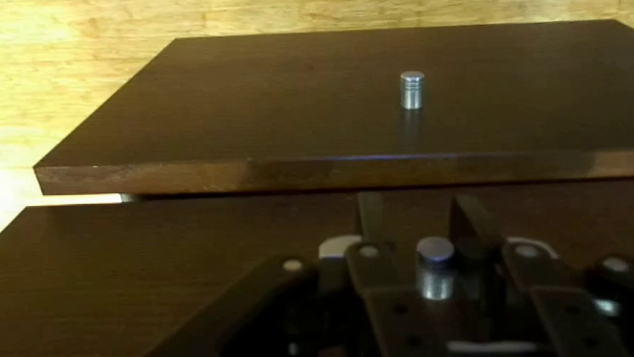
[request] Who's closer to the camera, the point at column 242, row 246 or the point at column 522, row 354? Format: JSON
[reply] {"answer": "point at column 522, row 354"}
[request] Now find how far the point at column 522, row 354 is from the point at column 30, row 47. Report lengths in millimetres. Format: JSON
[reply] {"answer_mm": 1358}
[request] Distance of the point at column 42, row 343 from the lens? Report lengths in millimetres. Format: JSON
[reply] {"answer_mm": 165}
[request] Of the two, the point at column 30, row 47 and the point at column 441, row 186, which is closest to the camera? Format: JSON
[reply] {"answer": "point at column 441, row 186"}
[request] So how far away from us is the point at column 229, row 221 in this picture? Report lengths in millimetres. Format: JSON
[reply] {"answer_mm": 217}
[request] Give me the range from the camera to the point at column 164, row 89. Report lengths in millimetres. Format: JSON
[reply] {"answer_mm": 317}
